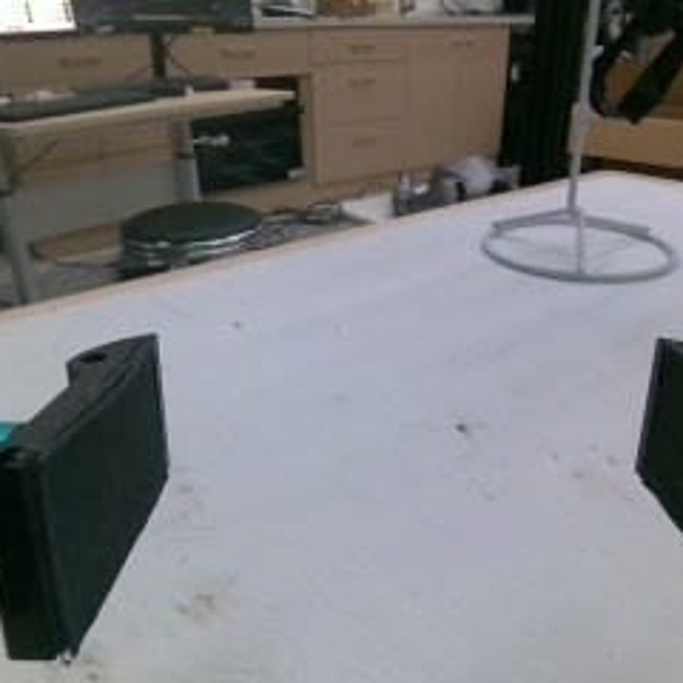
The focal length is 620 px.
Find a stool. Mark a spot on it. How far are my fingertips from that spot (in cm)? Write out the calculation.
Where the fingertips would meet: at (394, 382), depth ~ 11.4 cm
Stool: at (180, 234), depth ~ 126.2 cm
Forward = object depth - fingertip depth = 126.2 - 11.4 = 114.8 cm
Right of the fingertips ~ -33.9 cm
Down from the fingertips ~ -22.6 cm
Distance = sqrt(forward**2 + right**2 + down**2) = sqrt(114.8**2 + (-33.9)**2 + (-22.6)**2) = 121.8 cm
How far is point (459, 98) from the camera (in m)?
3.323
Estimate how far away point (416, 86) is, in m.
3.129
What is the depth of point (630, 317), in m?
0.355
